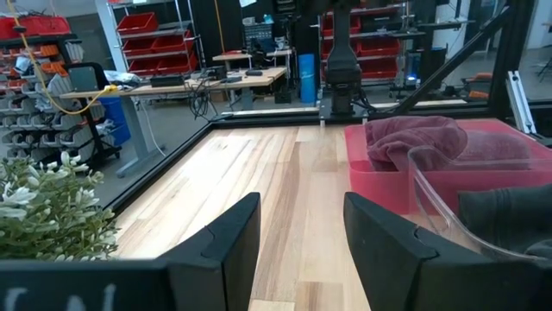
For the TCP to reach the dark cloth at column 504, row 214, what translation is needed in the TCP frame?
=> Right 8.6 inches, down 3.7 inches, forward 5.8 inches
